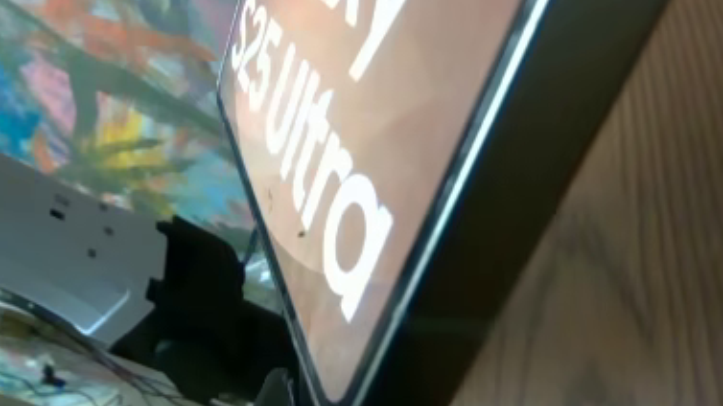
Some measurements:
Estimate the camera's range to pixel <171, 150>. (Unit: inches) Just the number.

49.0

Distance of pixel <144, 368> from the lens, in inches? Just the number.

14.3

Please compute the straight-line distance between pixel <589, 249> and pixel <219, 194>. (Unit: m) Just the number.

1.102

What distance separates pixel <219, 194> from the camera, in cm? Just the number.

136.5

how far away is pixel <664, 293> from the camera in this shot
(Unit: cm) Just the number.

31.6

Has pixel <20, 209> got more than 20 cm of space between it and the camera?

yep

